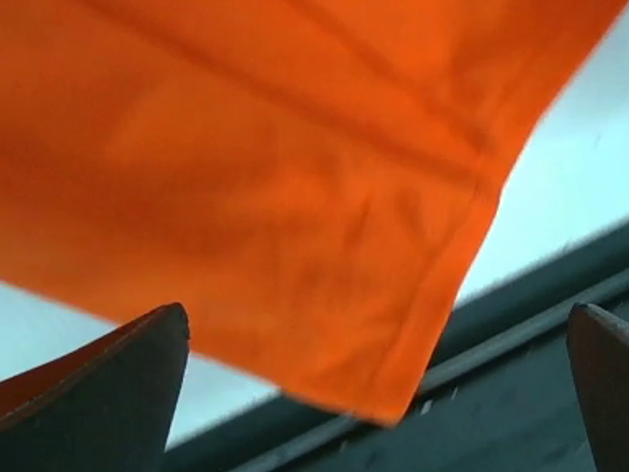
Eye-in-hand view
Input: Seen from the camera, which is farther off, the spot at pixel (x=97, y=57) or the spot at pixel (x=124, y=397)?
A. the spot at pixel (x=124, y=397) B. the spot at pixel (x=97, y=57)
Output: B
Input: Estimate depth: the orange shirt at (x=232, y=87).
A. 22 cm B. 39 cm C. 13 cm D. 68 cm
Output: A
Input: depth of the spot at pixel (x=432, y=316)
A. 52 cm B. 101 cm C. 26 cm D. 198 cm
Output: C
Input: depth check: the spot at pixel (x=154, y=451) vs the spot at pixel (x=283, y=2), which is farther
A. the spot at pixel (x=154, y=451) B. the spot at pixel (x=283, y=2)
Output: B
Input: Estimate the camera's range to the spot at pixel (x=87, y=280).
A. 44 cm B. 13 cm C. 24 cm
Output: C
Input: Quick one: depth of the spot at pixel (x=131, y=0)?
A. 81 cm B. 21 cm C. 41 cm D. 11 cm
Output: B
Input: What is the direct line distance between the spot at pixel (x=97, y=57) and the orange shirt at (x=232, y=87)?
A. 3 cm B. 4 cm C. 2 cm
Output: B
